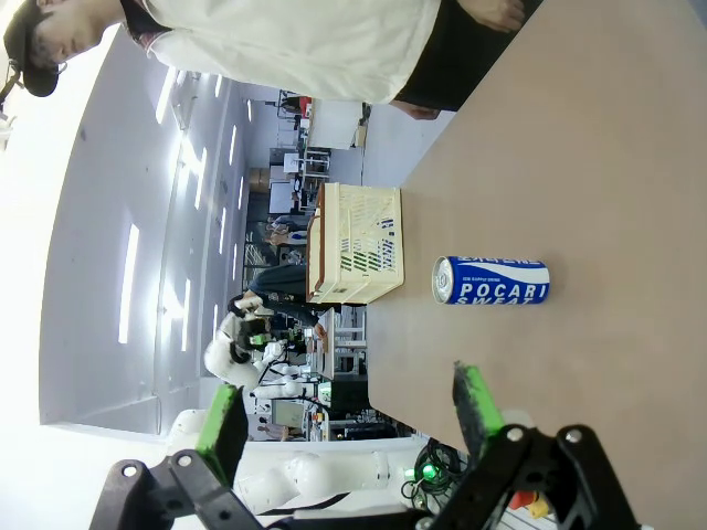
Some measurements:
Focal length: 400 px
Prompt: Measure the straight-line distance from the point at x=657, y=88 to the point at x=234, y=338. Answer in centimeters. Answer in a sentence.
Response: In the real scene, the point at x=657, y=88 and the point at x=234, y=338 are separated by 113.2cm, point to point.

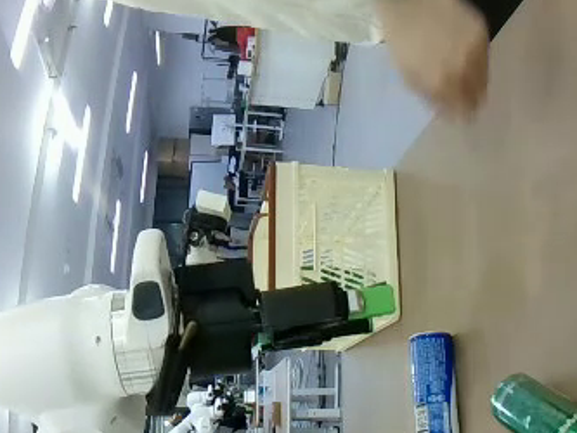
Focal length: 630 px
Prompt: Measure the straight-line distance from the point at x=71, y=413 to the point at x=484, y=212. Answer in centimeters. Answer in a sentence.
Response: In the real scene, the point at x=71, y=413 and the point at x=484, y=212 are separated by 48.5cm, point to point.

